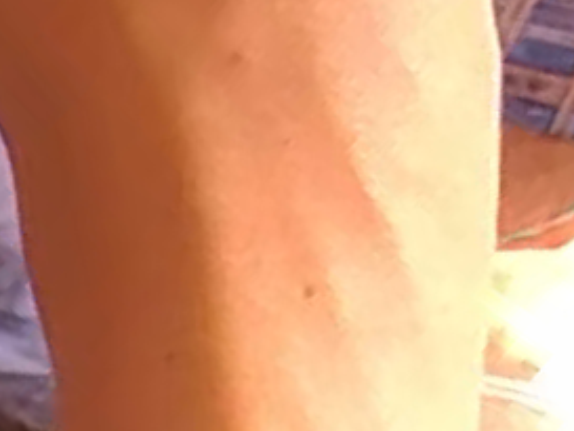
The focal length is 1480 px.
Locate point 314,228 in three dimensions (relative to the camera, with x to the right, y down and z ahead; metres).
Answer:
(0.004, 0.002, 0.200)

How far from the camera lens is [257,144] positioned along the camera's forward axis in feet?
0.649

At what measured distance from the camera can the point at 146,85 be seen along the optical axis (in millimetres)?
200

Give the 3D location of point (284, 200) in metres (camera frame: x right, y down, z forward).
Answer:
(0.000, -0.002, 0.199)

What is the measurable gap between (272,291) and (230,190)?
15 mm

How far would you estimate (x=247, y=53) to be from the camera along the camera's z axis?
197 mm

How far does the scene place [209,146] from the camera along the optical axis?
0.647ft

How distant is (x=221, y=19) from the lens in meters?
0.196

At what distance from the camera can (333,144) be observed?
0.200 metres

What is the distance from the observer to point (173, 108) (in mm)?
198

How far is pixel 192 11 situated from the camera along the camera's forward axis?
197 mm

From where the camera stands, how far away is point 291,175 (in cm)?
19.9

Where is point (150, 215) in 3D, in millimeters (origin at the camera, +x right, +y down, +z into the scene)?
(-19, 0, 203)
